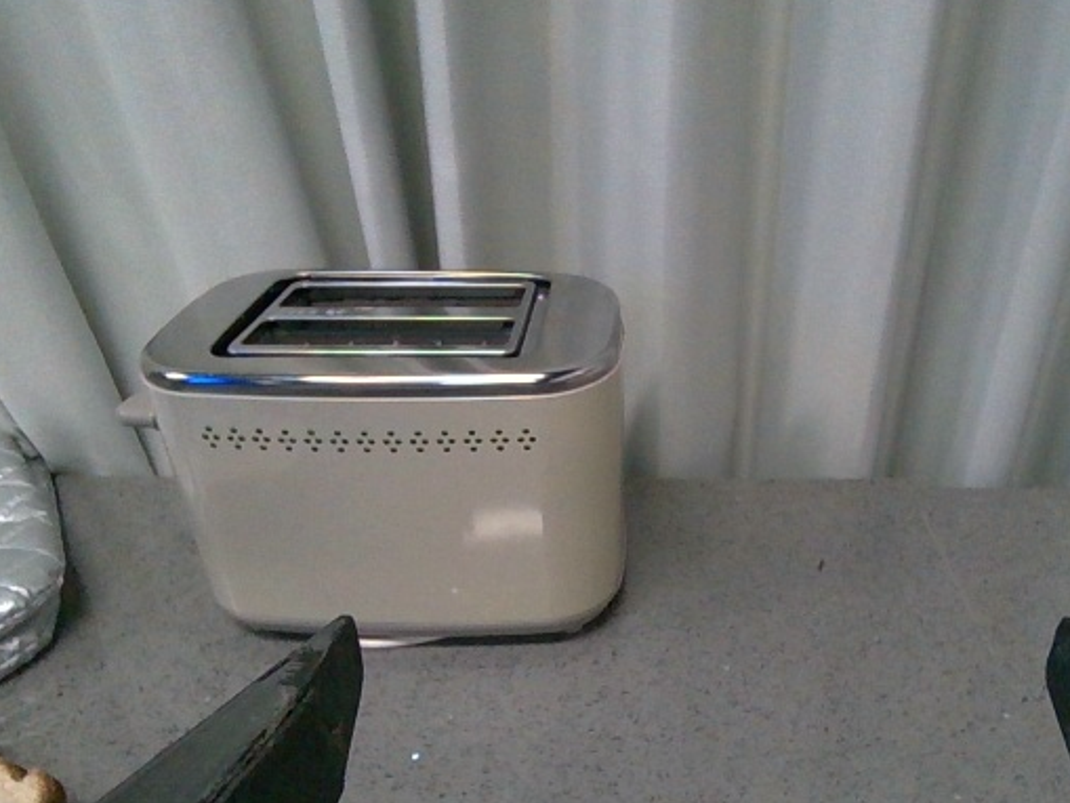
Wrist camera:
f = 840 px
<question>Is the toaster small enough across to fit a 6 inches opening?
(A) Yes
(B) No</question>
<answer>B</answer>
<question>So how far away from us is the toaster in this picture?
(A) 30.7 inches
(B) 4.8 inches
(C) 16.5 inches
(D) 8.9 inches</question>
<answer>C</answer>
